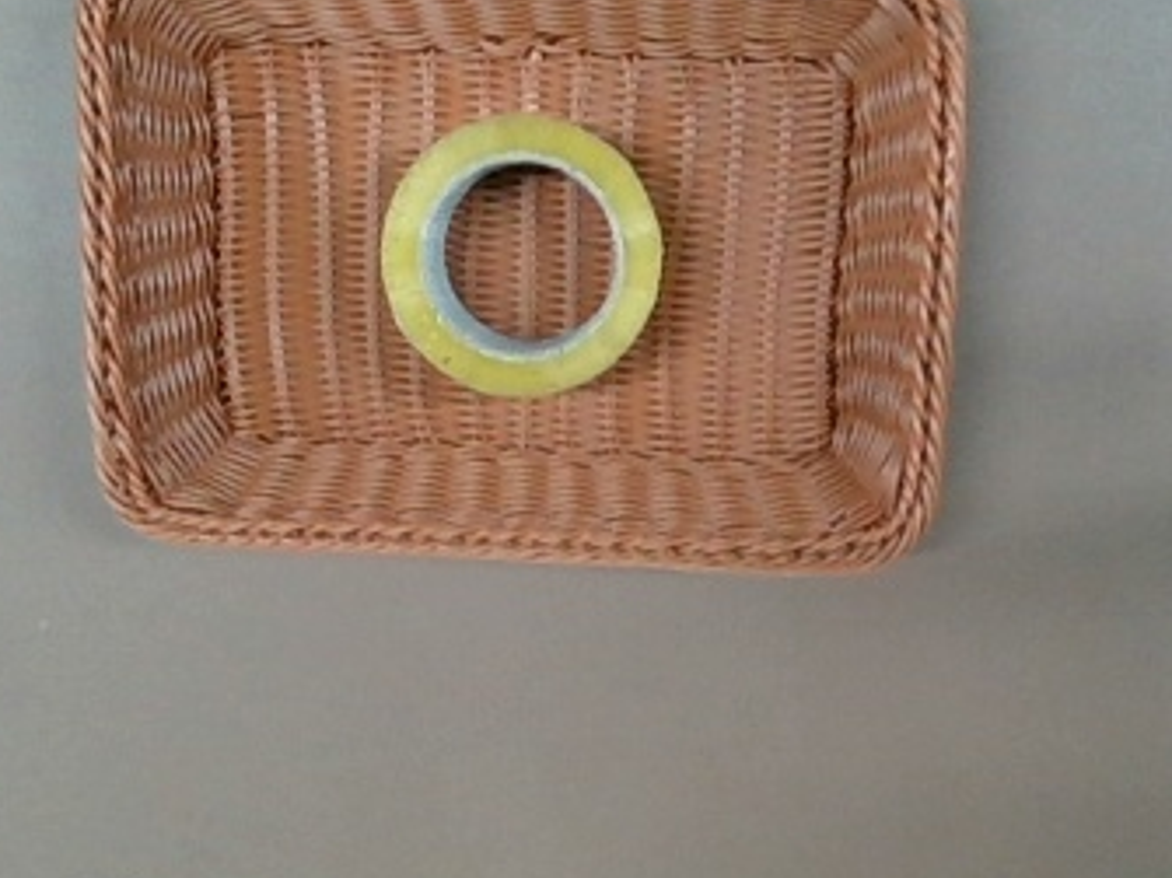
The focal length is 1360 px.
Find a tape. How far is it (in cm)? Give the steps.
Pixel: (491, 362)
Endpoints: (424, 156), (622, 354)
Apparent size = √((622 − 424)² + (354 − 156)²) = 280 px
True size ≈ 11.1 cm
Distance = focal length × true size / apparent size = 1360 × 11.1 / 280 = 53.9 cm
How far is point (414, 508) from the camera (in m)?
0.572
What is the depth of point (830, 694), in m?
0.631
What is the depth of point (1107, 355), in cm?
60.3
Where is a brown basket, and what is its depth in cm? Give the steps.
Pixel: (274, 64)
Endpoints: (86, 226), (952, 264)
Apparent size = √((952 − 86)² + (264 − 226)²) = 867 px
True size ≈ 34.4 cm
Distance = focal length × true size / apparent size = 1360 × 34.4 / 867 = 54.0 cm
